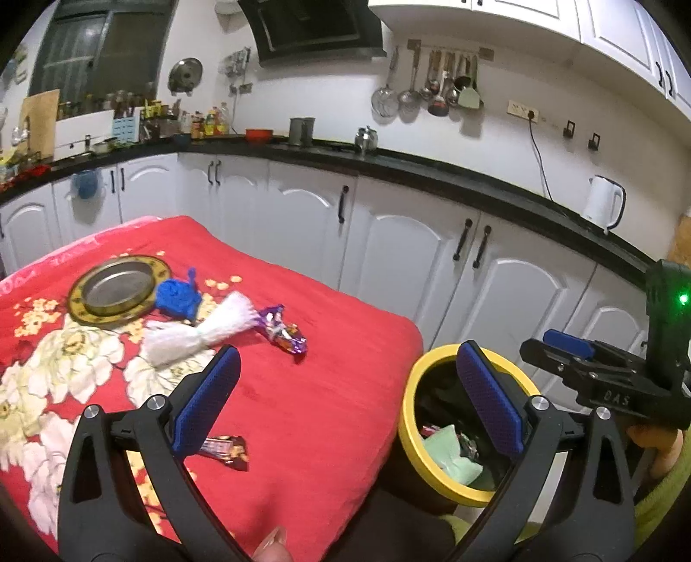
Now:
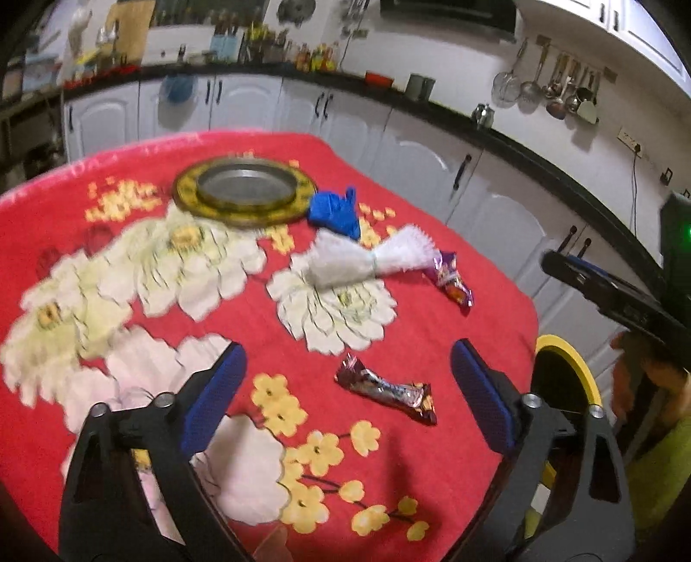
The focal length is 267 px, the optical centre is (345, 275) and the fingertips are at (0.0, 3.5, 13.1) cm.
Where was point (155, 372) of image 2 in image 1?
[64, 441]
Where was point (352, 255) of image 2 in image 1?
[175, 336]
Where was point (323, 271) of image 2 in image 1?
[154, 355]
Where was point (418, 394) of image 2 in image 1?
[226, 445]
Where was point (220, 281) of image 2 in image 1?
[95, 373]
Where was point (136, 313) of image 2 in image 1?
[49, 403]
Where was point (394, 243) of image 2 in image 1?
[218, 313]
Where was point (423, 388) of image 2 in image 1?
[230, 440]
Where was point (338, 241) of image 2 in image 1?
[166, 326]
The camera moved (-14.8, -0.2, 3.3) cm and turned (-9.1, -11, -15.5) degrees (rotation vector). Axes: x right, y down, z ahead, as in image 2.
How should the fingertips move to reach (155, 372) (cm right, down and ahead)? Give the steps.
Same point in image 1: (64, 441)
Lens distortion: too large to triangulate
Depth ≈ 13.4 cm
Right of the camera ≈ -12.6 cm
Down from the camera ≈ 6.4 cm
From the fingertips = (right, down, depth) - fingertips = (-12.6, 6.4, 13.4) - (0.0, 3.5, 13.1) = (-12.6, 2.9, 0.3) cm
Between the fingers? no
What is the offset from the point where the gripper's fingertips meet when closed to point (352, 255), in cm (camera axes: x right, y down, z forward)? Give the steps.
Same point in image 1: (175, 336)
Lens distortion: too large to triangulate
Depth ≈ 24.3 cm
Right of the camera = (x - centre x) × depth / focal length = (352 - 345) × 24.3 / 267 = 0.6 cm
Down from the camera = (y - centre y) × depth / focal length = (255 - 275) × 24.3 / 267 = -1.8 cm
From the fingertips = (right, down, depth) - fingertips = (0.6, -1.8, 24.3) - (0.0, 3.5, 13.1) = (0.6, -5.3, 11.2) cm
Between the fingers? no
